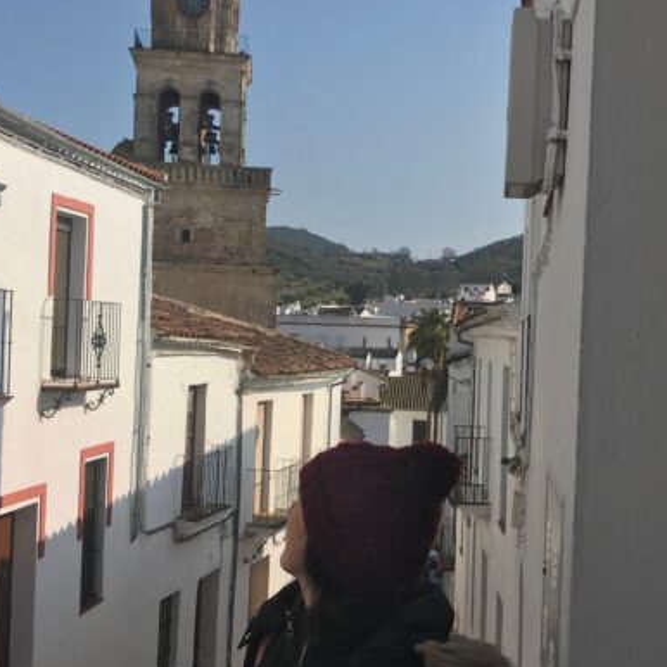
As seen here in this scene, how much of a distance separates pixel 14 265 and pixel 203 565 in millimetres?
6291

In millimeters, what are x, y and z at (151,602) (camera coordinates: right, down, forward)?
(-2205, 3256, 13211)

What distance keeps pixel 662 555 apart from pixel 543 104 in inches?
62.7

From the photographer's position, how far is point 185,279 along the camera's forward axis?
32.7 meters

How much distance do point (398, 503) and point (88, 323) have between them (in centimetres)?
942

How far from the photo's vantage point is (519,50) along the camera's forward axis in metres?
3.06

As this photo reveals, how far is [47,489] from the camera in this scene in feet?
34.4

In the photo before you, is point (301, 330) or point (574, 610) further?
point (301, 330)

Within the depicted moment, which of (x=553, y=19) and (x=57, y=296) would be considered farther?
(x=57, y=296)

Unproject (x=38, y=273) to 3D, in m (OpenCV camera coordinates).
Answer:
(-2.73, -0.55, 10.22)

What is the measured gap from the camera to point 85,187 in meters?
11.2

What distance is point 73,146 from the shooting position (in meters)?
10.4

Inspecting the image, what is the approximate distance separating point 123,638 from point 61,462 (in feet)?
9.33

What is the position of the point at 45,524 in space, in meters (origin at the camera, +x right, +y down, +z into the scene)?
(-2.76, 1.83, 10.52)

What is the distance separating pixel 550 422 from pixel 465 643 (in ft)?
3.89

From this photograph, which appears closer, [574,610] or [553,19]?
[574,610]

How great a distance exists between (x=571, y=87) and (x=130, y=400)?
10163mm

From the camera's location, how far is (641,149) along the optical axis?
194cm

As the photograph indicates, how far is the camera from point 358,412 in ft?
109

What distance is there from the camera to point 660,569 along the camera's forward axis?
189 centimetres

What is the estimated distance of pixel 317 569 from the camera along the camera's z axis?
2.05 meters

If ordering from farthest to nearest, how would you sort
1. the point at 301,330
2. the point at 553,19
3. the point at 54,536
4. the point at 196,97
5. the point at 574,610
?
the point at 301,330
the point at 196,97
the point at 54,536
the point at 553,19
the point at 574,610

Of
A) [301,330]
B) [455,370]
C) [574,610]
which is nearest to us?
[574,610]
